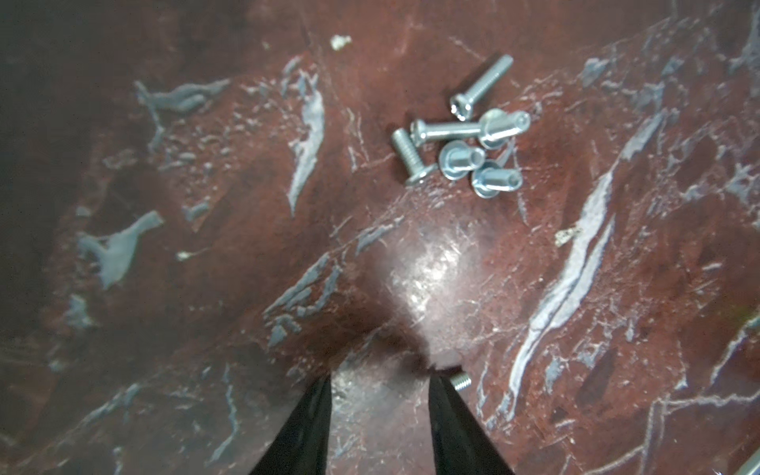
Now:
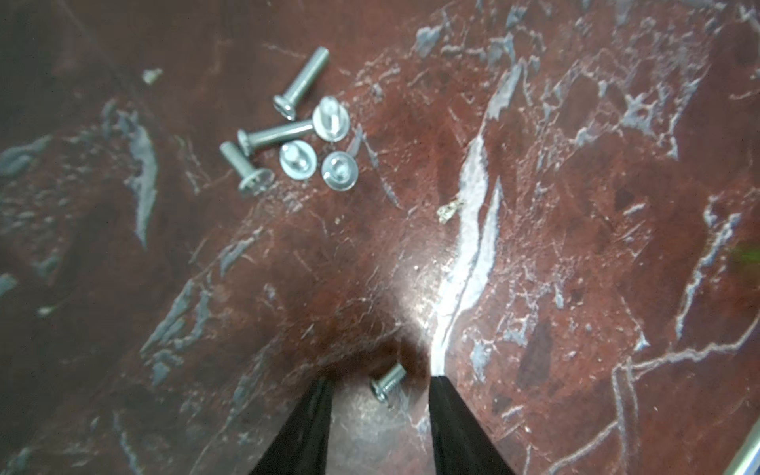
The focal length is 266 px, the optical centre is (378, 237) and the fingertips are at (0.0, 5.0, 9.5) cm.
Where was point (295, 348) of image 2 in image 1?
[402, 335]
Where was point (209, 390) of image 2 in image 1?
[317, 359]
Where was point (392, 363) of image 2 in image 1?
[480, 364]
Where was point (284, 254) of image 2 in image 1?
[416, 246]
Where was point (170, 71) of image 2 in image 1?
[359, 42]
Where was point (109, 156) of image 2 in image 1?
[281, 114]
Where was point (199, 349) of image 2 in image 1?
[318, 320]
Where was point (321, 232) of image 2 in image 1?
[453, 232]
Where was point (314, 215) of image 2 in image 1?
[451, 214]
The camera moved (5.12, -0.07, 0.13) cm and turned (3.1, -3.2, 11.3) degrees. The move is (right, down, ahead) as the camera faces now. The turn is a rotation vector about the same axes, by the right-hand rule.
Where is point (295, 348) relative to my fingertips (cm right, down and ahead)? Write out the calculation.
Match in image 1: (402, 335)
Lens distortion: small
Without the rotation = (402, 335) rotated by (-3.1, 3.2, -11.3) degrees = (438, 344)
Shift in x = 438 - 295 = 143 px
Pixels from centre = 438 - 378 = 60 px
Depth = (focal length × move right - pixels from centre × move ahead) / shift = (266 × 5.12 - 60 × 0.13) / 143 = (1361.92 - 7.8) / 143 = 1354.12 / 143 = 9.5 cm
Right of the camera ≈ -3.0 cm
Down from the camera ≈ 3.7 cm
Offset = (right, down, depth) - fingertips = (-3.0, 3.7, 9.5) - (0.0, 5.0, 9.5) = (-3.0, -1.3, 0.0) cm
Would closing now pinch that exact spot? maybe
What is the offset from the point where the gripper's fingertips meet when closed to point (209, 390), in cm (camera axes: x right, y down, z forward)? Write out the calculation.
Match in image 1: (317, 359)
Lens distortion: small
Without the rotation = (317, 359) rotated by (-3.1, 3.2, -11.3) degrees = (358, 384)
Shift in x = 358 - 209 = 149 px
Pixels from centre = 358 - 378 = -20 px
Depth = (focal length × move right - pixels from centre × move ahead) / shift = (266 × 5.12 - (-20) × 0.13) / 149 = (1361.92 - (-2.6)) / 149 = 1364.52 / 149 = 9.2 cm
Right of the camera ≈ -5.8 cm
Down from the camera ≈ 4.9 cm
Offset = (right, down, depth) - fingertips = (-5.8, 4.9, 9.2) - (0.0, 5.0, 9.5) = (-5.8, -0.1, -0.3) cm
Would closing now pinch that exact spot? no
